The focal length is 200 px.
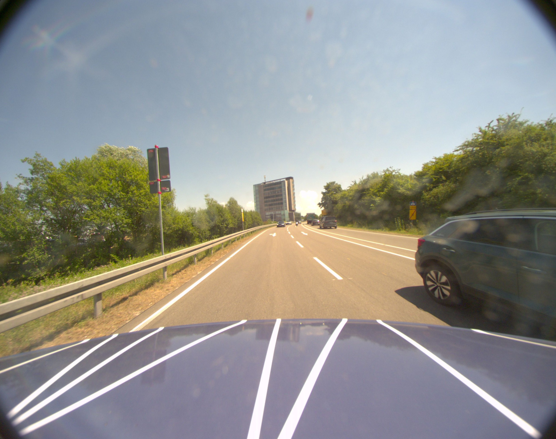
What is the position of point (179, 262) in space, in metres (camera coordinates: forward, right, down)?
(6.03, -3.09, 1.24)

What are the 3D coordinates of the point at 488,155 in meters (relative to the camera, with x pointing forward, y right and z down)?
(14.20, 15.23, -4.82)

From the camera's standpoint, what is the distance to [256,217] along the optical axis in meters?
67.7

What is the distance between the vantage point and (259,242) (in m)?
15.4

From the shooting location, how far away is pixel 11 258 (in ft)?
33.2

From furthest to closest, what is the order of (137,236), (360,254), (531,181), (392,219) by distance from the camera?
(392,219) → (137,236) → (531,181) → (360,254)

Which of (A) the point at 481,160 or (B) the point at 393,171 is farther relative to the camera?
(B) the point at 393,171

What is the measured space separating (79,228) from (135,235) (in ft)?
16.3

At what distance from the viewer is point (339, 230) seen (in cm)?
2442

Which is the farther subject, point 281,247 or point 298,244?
point 298,244

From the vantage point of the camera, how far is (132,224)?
1666 centimetres

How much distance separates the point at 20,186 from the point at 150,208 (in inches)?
260

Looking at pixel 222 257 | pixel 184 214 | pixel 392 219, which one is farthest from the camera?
pixel 184 214

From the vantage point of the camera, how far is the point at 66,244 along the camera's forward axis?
1304cm

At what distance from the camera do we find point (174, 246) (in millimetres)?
27892

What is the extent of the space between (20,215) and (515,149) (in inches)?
1099

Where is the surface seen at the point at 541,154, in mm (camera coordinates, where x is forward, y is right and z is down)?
(10074, 13516, -3482)

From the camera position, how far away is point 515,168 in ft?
38.0

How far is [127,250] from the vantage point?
17835 millimetres

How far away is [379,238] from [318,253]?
432 centimetres

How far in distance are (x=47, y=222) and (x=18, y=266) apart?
295 cm

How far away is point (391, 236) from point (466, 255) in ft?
6.25
